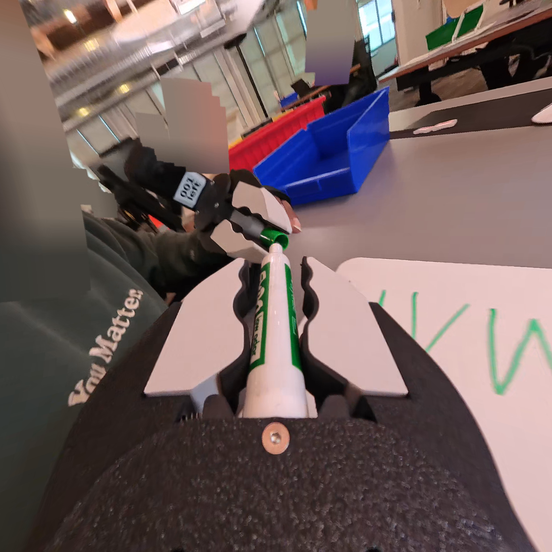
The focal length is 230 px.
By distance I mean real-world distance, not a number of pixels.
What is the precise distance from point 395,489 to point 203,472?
0.118 ft

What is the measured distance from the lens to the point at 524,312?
0.16 meters

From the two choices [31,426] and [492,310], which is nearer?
[31,426]

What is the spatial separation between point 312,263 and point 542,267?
194 mm

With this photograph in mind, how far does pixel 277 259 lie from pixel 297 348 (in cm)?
5.8

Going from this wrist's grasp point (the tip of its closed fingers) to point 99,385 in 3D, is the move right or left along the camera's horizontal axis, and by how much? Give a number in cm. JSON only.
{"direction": "left", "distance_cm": 4.8}

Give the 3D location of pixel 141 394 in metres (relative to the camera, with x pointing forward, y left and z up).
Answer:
(0.062, 0.036, -0.032)

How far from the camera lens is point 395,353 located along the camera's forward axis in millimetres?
73

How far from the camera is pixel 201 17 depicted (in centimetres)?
416.8

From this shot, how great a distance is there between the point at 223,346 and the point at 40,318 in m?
0.17

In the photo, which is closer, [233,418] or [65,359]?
[233,418]

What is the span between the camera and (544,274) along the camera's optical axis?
172 millimetres

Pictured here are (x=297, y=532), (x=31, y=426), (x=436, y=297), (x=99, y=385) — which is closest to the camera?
(x=297, y=532)

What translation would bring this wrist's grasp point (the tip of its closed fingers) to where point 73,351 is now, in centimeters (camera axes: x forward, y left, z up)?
(1.6, 14.0, -6.1)

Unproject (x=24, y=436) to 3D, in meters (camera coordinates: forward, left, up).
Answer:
(0.127, 0.138, -0.088)

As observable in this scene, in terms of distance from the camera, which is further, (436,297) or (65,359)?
(436,297)

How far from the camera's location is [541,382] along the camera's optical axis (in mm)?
130

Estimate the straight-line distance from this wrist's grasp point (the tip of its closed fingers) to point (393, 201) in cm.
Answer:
28.4

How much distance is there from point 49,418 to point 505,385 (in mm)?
268

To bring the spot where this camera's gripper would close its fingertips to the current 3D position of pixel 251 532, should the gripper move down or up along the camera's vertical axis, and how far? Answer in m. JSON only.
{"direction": "down", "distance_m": 0.050}

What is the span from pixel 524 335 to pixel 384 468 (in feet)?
0.57

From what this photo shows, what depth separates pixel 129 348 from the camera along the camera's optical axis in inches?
8.44

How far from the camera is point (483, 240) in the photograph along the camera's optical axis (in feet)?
0.72

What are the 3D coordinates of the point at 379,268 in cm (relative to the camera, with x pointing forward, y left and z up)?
(25.3, -11.3, 0.8)

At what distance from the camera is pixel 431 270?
221 millimetres

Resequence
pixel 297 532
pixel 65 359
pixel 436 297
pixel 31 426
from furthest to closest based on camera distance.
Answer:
pixel 436 297
pixel 65 359
pixel 31 426
pixel 297 532

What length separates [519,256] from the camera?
19.2cm
